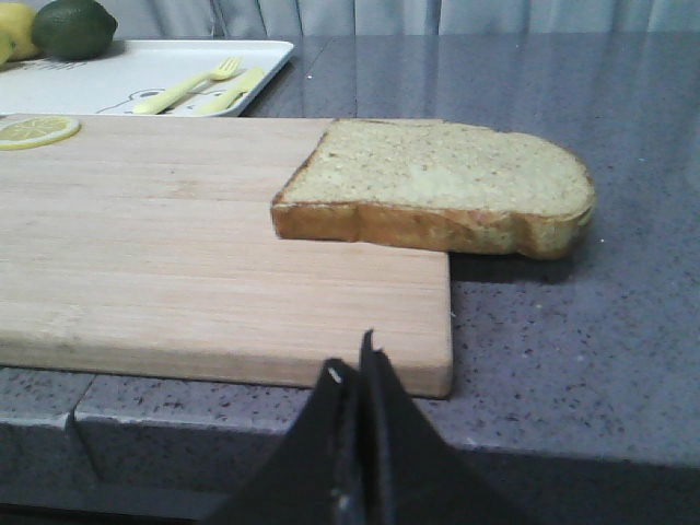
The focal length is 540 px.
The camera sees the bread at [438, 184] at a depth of 0.255 m.
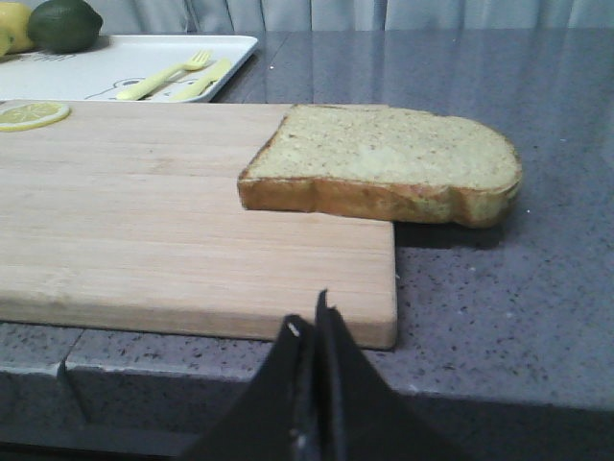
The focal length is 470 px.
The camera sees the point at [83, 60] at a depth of 0.584 m.
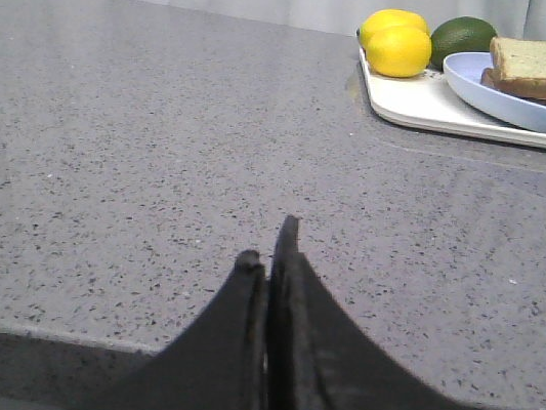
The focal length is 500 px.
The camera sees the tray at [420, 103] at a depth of 0.496 m.
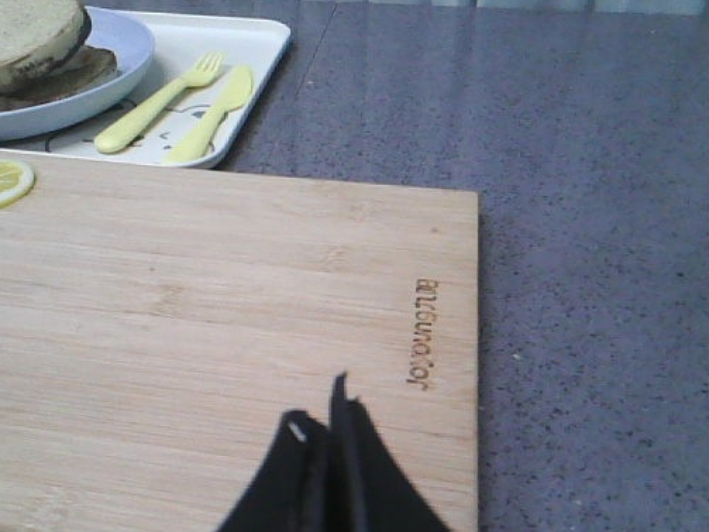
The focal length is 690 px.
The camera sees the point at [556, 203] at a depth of 0.422 m.
